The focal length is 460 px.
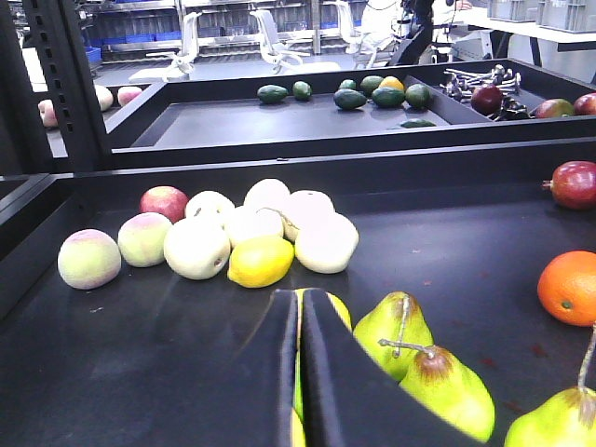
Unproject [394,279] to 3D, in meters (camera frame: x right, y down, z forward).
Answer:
(0.129, 0.090, 0.599)

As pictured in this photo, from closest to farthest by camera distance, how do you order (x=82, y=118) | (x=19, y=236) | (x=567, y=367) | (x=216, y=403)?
(x=216, y=403), (x=567, y=367), (x=19, y=236), (x=82, y=118)

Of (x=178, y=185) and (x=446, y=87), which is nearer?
(x=178, y=185)

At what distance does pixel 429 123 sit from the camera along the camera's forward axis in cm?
105.0

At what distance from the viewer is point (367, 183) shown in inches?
33.01

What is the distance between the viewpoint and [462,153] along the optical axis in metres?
0.81

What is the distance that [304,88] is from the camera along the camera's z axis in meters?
1.51

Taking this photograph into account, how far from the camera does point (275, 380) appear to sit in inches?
2.98

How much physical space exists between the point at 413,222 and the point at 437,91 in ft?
2.29

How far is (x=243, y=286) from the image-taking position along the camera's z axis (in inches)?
23.26

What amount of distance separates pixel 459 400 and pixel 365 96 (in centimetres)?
127.7

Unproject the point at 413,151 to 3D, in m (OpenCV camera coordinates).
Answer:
(0.212, -0.107, 0.824)

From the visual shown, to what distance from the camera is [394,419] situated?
0.07 meters

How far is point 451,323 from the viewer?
0.52 metres

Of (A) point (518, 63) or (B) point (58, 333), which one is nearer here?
(B) point (58, 333)

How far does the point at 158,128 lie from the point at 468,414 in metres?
1.17

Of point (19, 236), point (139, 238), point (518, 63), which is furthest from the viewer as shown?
point (518, 63)

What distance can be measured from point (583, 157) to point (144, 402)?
0.81 m

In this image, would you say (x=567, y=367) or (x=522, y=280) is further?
(x=522, y=280)

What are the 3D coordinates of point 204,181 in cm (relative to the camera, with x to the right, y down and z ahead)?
(-16.3, -5.3, 82.6)

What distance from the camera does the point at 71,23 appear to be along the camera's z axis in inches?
31.26

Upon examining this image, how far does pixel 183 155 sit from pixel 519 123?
662mm

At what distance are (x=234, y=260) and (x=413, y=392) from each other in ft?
0.96
